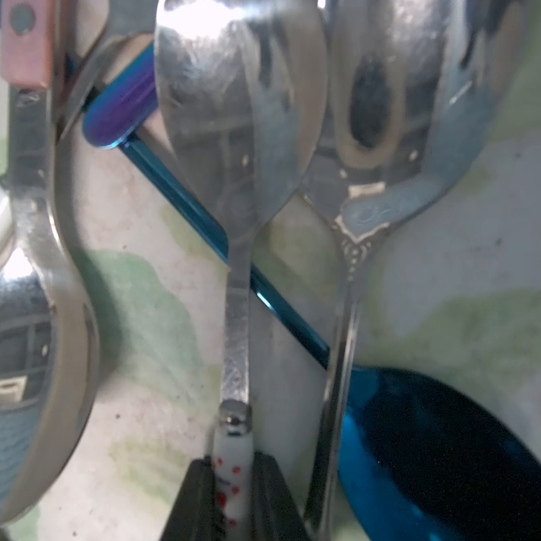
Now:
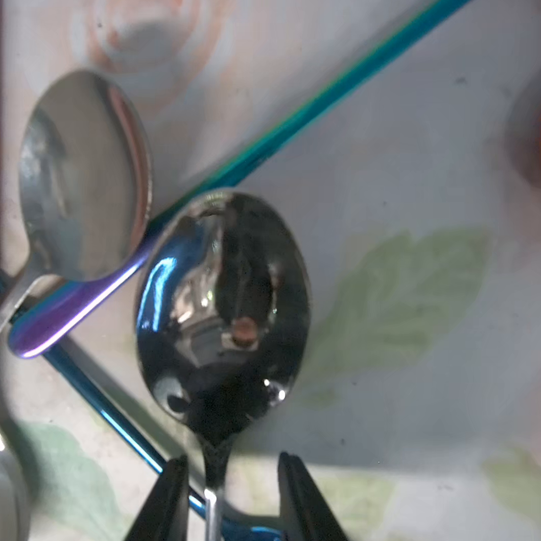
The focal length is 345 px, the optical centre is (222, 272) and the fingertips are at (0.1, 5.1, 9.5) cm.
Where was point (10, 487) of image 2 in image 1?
[78, 300]
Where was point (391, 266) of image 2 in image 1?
out of view
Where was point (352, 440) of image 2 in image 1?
[512, 241]
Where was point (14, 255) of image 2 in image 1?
[87, 34]
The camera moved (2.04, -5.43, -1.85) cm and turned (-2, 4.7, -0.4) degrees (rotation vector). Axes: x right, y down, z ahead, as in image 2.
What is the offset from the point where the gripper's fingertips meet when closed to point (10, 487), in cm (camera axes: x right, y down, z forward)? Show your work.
Same point in image 1: (78, 300)
Lens distortion: small
With the camera's turn undone = (78, 300) rotated by (2, -4.7, 0.4) degrees = (44, 288)
Parallax in y = 288 - 487 = -199 px
Pixels from centre = 288 - 272 = 16 px
Depth = (focal length * move down - pixels from centre * move ahead) / parallax = (345 * (-5.43) - 16 * (-1.85)) / (-199) = (-1873.35 - (-29.6)) / (-199) = -1843.75 / (-199) = 9.3 cm
Right of the camera ≈ -5.7 cm
Down from the camera ≈ 5.4 cm
From the fingertips = (right, down, depth) - fingertips = (-5.7, 5.4, 9.3) - (0.1, 5.1, 9.5) = (-5.8, 0.3, -0.2) cm
Between the fingers? no
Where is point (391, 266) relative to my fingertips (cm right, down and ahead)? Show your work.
Same point in image 1: out of view, so can't triangulate
Depth ≈ 8.9 cm
Right of the camera = (x - centre x) * depth / focal length = (391 - 222) * 8.9 / 345 = 4.4 cm
Down from the camera = (y - centre y) * depth / focal length = (266 - 272) * 8.9 / 345 = -0.2 cm
From the fingertips = (right, down, depth) - fingertips = (4.4, -0.2, 8.9) - (0.1, 5.1, 9.5) = (4.3, -5.3, -0.6) cm
Between the fingers? no
